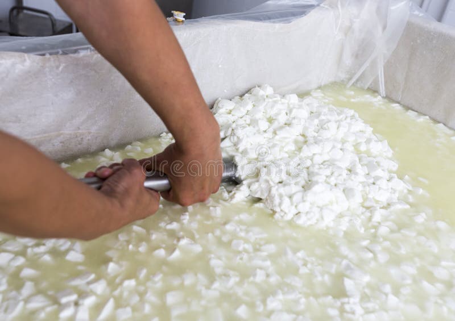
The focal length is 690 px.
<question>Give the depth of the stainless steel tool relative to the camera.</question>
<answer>106.5 cm</answer>
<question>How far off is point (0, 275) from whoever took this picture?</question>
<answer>96.4 cm</answer>
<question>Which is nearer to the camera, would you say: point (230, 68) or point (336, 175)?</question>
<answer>Point (336, 175)</answer>
